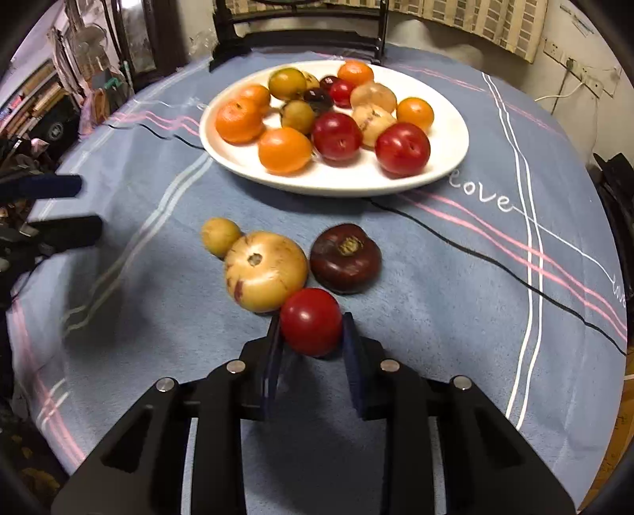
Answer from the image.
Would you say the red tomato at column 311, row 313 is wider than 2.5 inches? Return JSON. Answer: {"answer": false}
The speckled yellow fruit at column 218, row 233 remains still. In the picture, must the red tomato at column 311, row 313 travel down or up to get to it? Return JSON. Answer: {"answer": "up"}
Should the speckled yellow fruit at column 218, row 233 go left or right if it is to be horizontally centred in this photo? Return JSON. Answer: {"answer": "right"}
